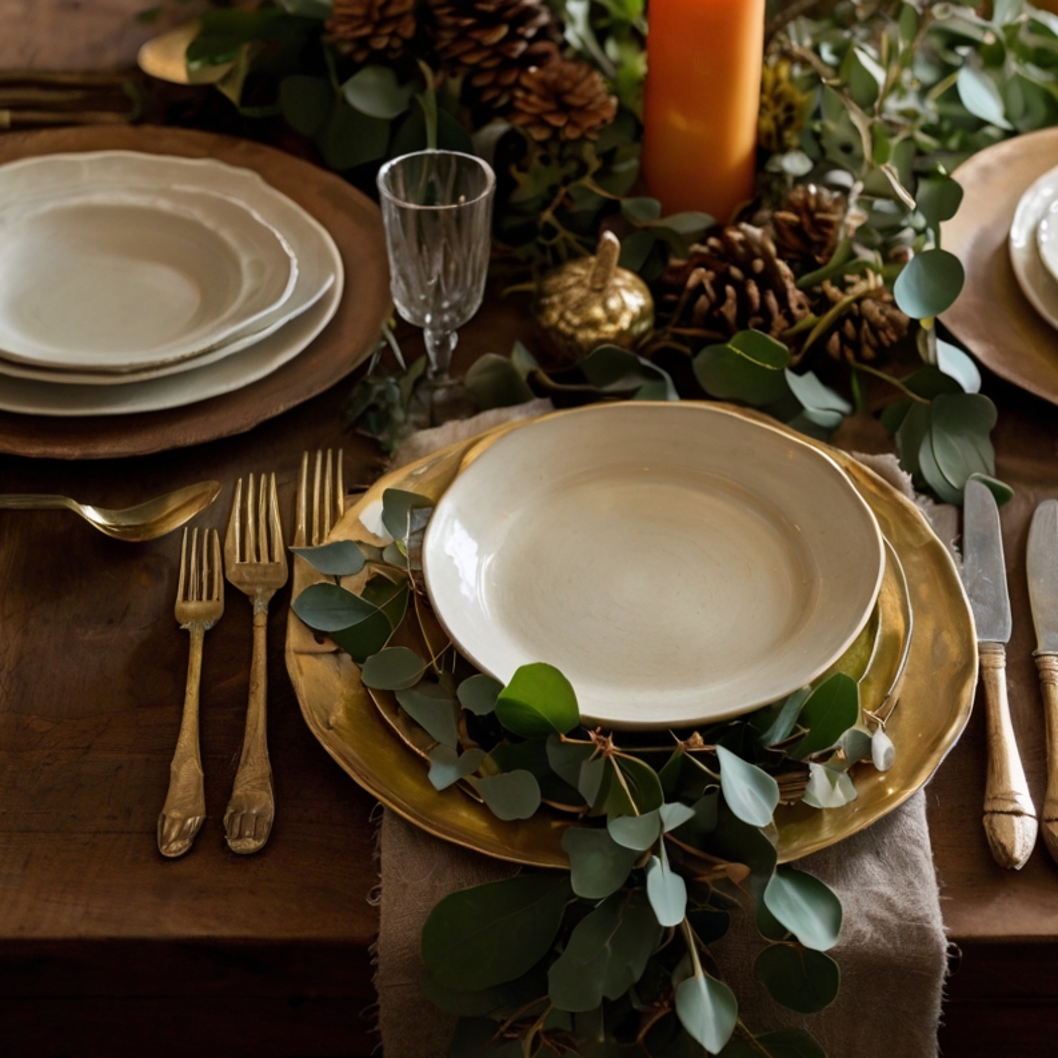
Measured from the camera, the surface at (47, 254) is 1247 mm away.
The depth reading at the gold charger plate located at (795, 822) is 940 mm.
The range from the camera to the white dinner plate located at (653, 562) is 1045 mm.
